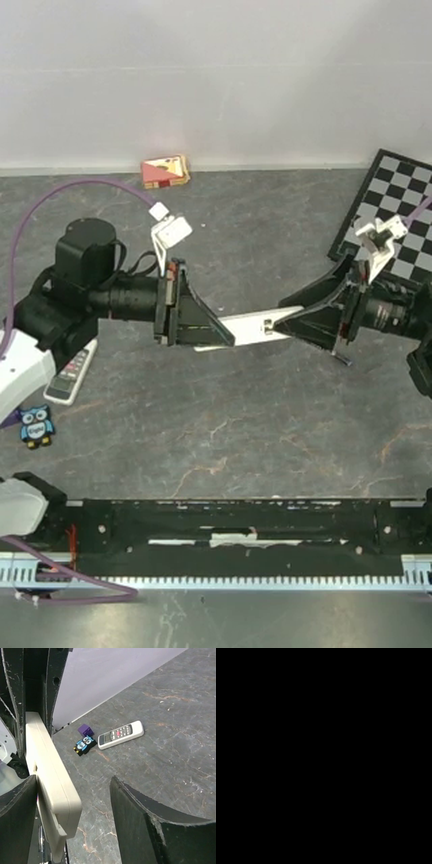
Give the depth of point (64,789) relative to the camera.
around 118 millimeters
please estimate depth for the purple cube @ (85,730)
around 634 millimeters
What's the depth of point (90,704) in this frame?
around 824 millimeters
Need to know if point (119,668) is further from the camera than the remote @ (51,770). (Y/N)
Y
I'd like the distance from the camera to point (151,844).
around 72 millimeters
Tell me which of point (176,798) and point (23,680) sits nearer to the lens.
point (23,680)
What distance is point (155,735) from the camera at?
around 531 millimeters
